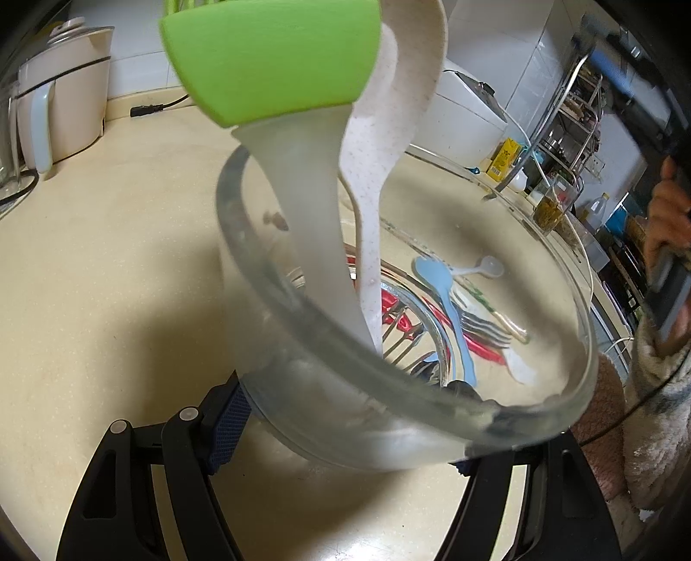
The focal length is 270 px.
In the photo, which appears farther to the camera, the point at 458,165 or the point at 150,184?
the point at 458,165

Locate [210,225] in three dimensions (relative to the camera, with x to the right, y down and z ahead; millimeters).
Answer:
(-96, -49, 177)

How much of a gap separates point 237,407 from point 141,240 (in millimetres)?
146

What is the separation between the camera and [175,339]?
0.12 meters

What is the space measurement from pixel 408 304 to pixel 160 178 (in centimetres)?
25.2

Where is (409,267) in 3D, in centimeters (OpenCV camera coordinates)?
(5.7, -1.9, 20.5)

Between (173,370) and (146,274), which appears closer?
(173,370)

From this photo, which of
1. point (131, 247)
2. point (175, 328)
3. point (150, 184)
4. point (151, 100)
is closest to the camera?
point (175, 328)

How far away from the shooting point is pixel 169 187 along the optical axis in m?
0.19

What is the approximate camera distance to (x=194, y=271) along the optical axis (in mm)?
149

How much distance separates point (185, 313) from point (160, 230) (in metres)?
0.08

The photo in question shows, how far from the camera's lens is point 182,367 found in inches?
4.36

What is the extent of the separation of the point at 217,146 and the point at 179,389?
28.6 centimetres

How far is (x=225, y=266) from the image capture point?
0.508ft

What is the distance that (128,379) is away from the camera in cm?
9.5

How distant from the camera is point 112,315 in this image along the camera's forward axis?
4.36 inches

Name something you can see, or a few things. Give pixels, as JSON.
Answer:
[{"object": "clear glass container", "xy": [389, 410]}, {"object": "table", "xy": [108, 268]}]

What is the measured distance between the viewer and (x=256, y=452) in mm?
98
